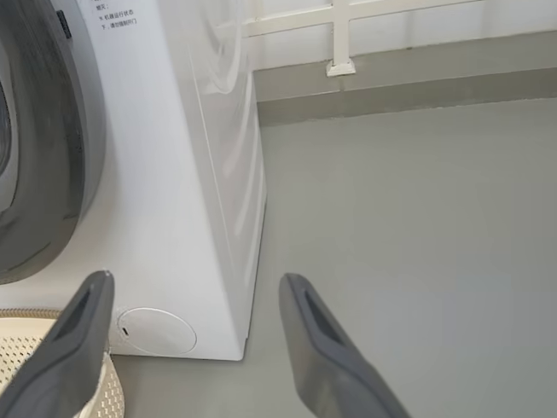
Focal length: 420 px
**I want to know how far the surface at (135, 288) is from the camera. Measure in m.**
0.464 metres

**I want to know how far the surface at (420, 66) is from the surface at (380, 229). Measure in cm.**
57.9 centimetres

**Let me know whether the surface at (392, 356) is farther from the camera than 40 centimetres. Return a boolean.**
true

